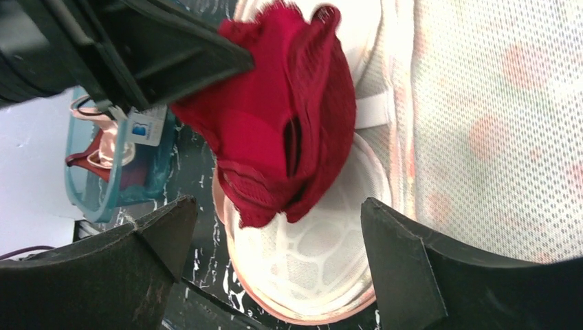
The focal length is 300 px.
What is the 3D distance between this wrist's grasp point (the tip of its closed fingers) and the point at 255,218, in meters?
0.07

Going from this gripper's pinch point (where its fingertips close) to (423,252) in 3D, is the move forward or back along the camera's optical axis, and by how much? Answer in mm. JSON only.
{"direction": "back", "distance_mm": 68}

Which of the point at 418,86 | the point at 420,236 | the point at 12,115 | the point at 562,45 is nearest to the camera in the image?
the point at 420,236

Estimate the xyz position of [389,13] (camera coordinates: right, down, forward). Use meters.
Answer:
(0.068, -0.108, 0.206)

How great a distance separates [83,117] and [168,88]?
14.43 inches

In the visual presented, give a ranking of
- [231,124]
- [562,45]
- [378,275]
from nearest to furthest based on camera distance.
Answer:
1. [378,275]
2. [562,45]
3. [231,124]

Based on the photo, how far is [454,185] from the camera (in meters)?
0.19

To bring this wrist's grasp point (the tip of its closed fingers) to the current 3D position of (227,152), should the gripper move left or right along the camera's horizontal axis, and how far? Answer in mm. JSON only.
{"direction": "left", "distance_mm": 44}

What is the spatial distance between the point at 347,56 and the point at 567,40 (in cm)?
13.2

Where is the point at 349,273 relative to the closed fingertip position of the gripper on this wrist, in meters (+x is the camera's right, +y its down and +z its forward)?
(0.048, 0.056, 0.059)

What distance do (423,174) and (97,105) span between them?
0.710ft

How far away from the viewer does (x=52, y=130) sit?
2.200 feet

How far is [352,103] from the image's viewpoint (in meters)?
0.19

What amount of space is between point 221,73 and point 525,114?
7.56 inches

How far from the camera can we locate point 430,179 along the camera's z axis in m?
0.20

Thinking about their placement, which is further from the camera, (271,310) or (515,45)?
(271,310)

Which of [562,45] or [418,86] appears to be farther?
[418,86]

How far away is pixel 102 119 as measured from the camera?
1.490 feet

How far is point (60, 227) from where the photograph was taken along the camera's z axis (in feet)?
2.30

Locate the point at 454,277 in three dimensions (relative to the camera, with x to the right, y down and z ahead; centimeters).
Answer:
(3.6, 2.4, 6.6)

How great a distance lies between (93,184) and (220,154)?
40.8 centimetres

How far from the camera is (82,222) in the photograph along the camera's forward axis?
712 mm

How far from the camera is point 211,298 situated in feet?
1.18

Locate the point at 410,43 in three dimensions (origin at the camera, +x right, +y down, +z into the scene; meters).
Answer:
(0.080, -0.084, 0.200)

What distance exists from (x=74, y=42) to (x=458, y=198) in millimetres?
246

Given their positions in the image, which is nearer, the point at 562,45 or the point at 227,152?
the point at 562,45

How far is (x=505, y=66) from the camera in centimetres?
17.8
